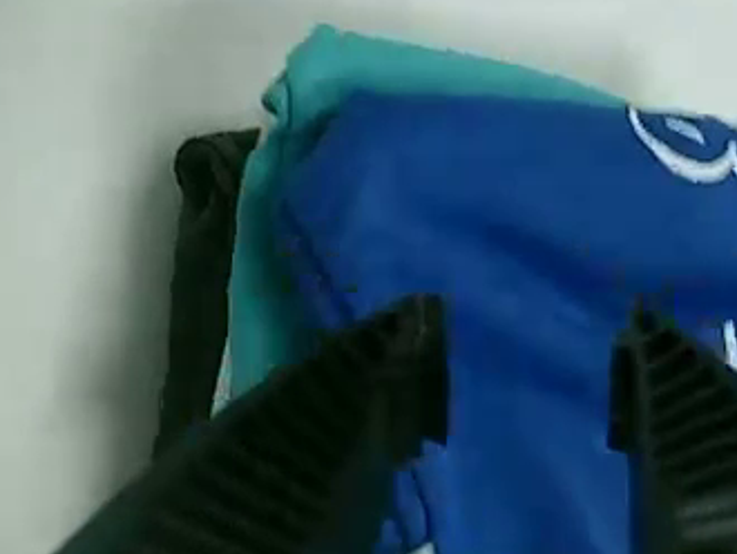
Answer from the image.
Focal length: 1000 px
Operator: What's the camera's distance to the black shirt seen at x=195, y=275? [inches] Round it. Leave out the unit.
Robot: 10
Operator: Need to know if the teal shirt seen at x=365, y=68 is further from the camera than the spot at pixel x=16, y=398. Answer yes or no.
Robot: no
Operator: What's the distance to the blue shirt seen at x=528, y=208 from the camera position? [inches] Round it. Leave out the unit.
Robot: 8
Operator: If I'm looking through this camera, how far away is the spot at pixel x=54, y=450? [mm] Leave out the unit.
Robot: 268
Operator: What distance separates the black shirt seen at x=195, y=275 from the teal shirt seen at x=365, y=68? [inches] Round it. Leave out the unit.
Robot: 3
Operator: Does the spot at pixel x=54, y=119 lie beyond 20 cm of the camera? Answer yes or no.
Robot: yes
